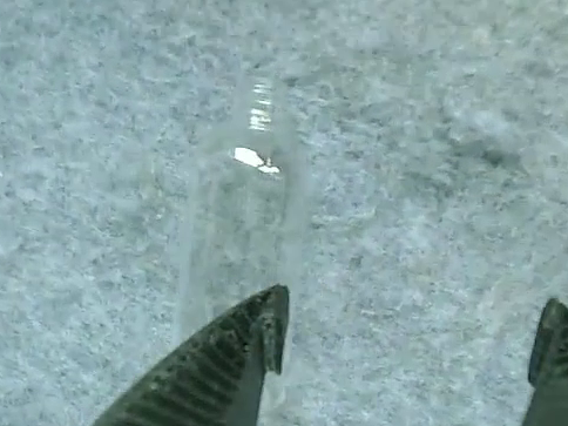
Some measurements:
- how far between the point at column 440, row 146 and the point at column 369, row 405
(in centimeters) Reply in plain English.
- approx 10.2 centimetres
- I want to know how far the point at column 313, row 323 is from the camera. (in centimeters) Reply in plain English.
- Close to 20.4 centimetres.
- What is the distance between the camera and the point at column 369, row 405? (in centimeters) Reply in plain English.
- I'd estimate 20.1 centimetres.
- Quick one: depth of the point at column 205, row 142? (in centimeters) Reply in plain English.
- Somewhere near 21.1 centimetres.
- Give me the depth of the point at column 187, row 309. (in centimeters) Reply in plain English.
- 21.7 centimetres.
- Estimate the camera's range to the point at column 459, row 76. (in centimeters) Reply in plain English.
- I'd say 18.5 centimetres.
